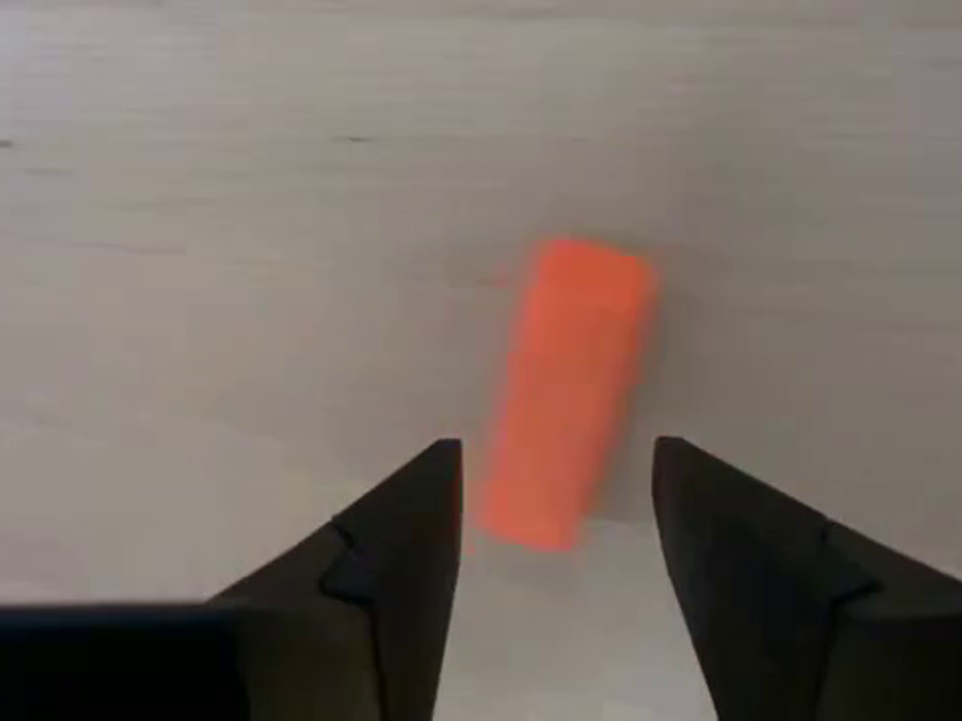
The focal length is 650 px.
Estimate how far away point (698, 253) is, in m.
0.115
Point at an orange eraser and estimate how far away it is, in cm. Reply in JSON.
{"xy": [590, 293], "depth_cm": 11.9}
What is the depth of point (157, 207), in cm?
13.4
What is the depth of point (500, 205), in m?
0.119
